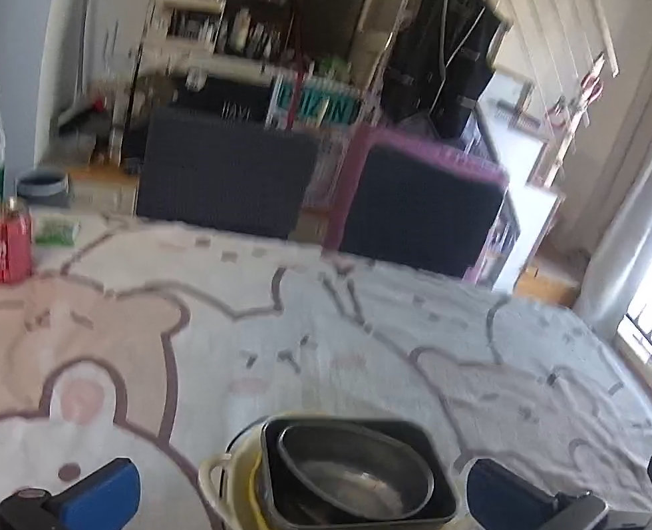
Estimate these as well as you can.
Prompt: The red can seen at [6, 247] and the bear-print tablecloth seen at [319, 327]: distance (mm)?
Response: 412 mm

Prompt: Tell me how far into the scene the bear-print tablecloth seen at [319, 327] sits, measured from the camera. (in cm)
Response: 64.6 cm

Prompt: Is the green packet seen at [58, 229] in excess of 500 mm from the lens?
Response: Yes

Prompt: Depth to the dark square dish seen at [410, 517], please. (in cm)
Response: 30.2 cm

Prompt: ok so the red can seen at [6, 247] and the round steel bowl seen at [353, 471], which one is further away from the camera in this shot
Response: The red can

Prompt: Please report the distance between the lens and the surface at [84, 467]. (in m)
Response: 0.361 m

